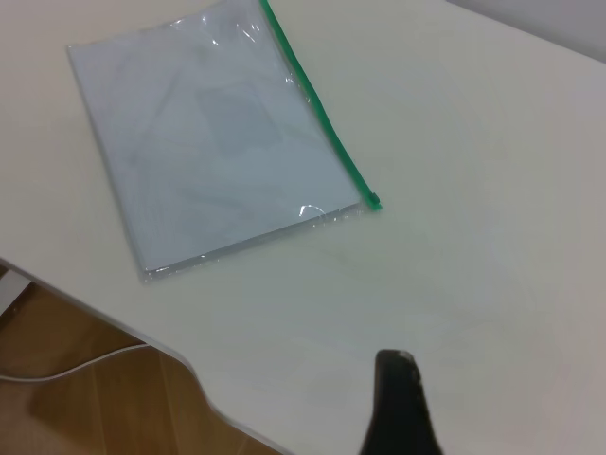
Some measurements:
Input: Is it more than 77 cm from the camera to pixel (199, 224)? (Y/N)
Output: N.
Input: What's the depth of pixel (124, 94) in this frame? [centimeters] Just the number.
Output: 60.9
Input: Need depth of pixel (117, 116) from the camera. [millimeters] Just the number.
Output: 593
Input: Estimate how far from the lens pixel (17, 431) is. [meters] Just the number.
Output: 1.195
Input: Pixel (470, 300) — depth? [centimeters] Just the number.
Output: 51.8
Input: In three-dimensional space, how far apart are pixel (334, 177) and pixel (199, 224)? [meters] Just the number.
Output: 0.142
